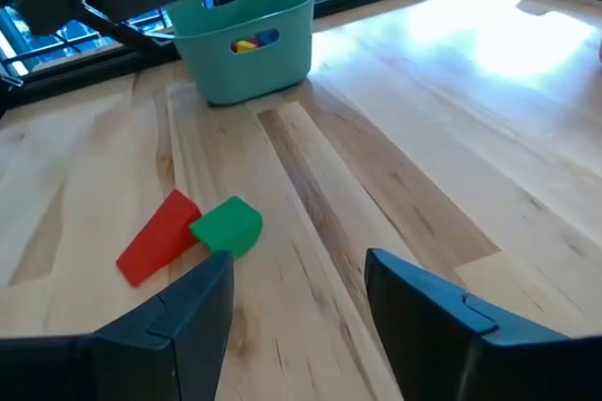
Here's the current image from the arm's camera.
claw tip to the green block at (226,228) distance (cm) = 12.1
the red block at (165,238) approach depth from fingertips (cm) = 11.6
sideways alignment to the red block at (165,238) (cm) = 7.9 left
